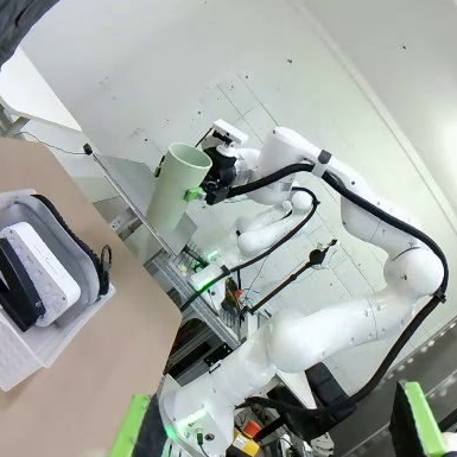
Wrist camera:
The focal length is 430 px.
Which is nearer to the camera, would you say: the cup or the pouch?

The pouch.

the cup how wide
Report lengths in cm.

Roughly 9 cm.

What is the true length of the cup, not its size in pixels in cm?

Roughly 18 cm.

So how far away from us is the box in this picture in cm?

Roughly 50 cm.

